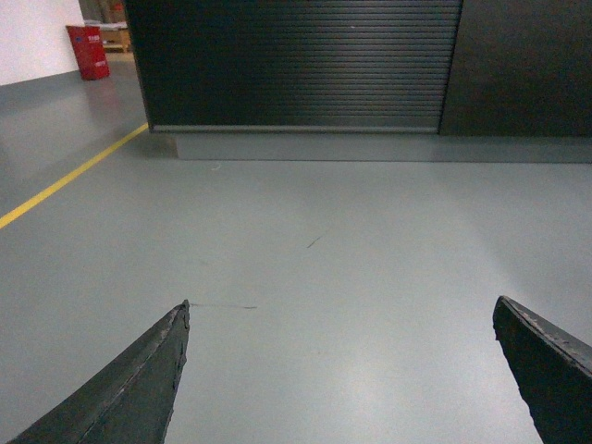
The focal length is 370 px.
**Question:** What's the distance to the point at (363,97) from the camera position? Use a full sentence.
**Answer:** From the look of it, the point at (363,97) is 1.60 m from the camera.

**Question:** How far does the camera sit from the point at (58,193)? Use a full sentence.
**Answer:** Looking through the camera, the point at (58,193) is about 1.52 m away.

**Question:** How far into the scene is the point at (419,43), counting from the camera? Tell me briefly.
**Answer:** The point at (419,43) sits 1.49 m from the camera.

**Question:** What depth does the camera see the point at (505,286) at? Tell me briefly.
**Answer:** The point at (505,286) is at a depth of 1.01 m.

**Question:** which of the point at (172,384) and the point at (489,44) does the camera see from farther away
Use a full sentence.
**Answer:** When the point at (172,384) and the point at (489,44) are compared by camera distance, the farther is the point at (489,44).

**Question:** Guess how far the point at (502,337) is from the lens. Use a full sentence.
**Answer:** From the viewpoint of this photo, the point at (502,337) is 0.09 m away.

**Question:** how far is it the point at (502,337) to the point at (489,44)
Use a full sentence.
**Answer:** Between the point at (502,337) and the point at (489,44), the distance is 1.71 m.

